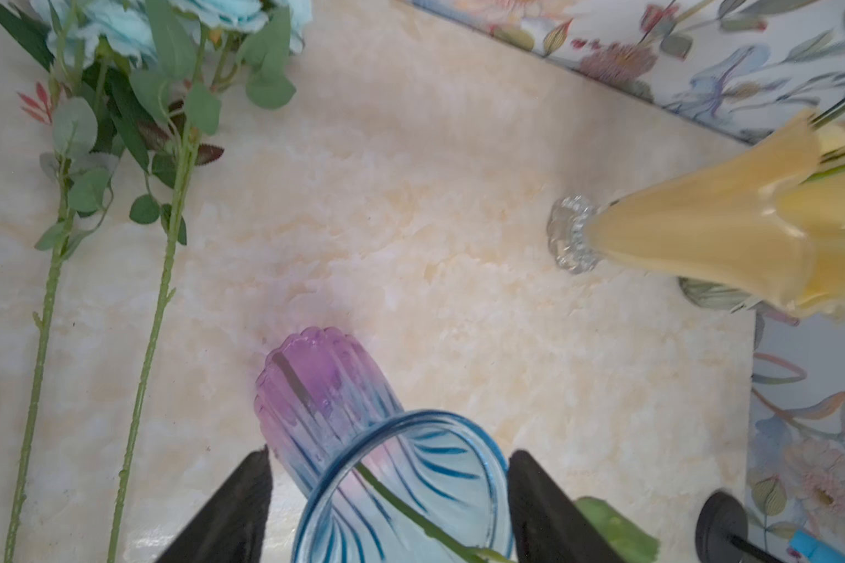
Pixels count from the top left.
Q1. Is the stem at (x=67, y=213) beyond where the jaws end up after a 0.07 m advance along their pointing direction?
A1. yes

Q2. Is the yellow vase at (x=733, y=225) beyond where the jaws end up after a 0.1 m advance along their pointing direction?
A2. yes

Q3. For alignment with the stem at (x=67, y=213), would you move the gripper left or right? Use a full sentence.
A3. The side of the gripper that the stem at (x=67, y=213) is on is the left.

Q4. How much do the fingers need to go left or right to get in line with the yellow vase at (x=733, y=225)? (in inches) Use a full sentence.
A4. The lateral offset of the yellow vase at (x=733, y=225) from the gripper fingertips is 9.9 in to the right.

